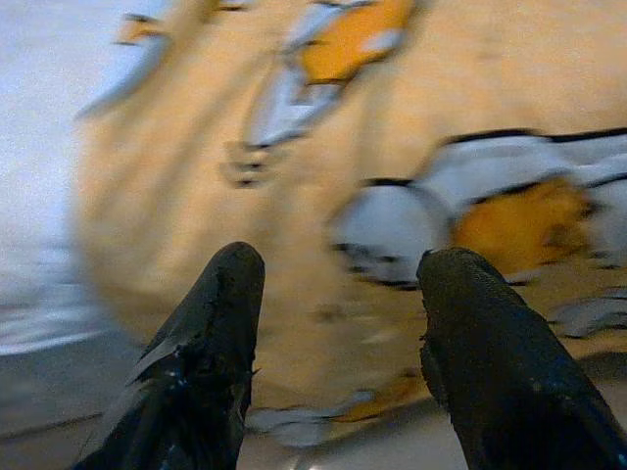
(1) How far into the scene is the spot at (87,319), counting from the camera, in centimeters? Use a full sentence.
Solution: From the viewpoint of this photo, the spot at (87,319) is 34.4 cm away.
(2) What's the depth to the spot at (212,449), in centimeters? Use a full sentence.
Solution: In camera coordinates, the spot at (212,449) has a depth of 6.4 cm.
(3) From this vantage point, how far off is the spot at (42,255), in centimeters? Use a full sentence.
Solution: The spot at (42,255) lies at roughly 33.3 cm from the camera.
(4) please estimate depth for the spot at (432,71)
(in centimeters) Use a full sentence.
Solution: Relative to the camera, the spot at (432,71) sits at a depth of 31.4 cm.
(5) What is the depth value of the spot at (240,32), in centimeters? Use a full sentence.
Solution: Looking through the camera, the spot at (240,32) is about 37.6 cm away.
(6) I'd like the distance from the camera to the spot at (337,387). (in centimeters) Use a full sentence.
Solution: From the viewpoint of this photo, the spot at (337,387) is 42.4 cm away.
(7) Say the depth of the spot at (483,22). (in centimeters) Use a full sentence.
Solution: The camera depth at the spot at (483,22) is 33.3 cm.
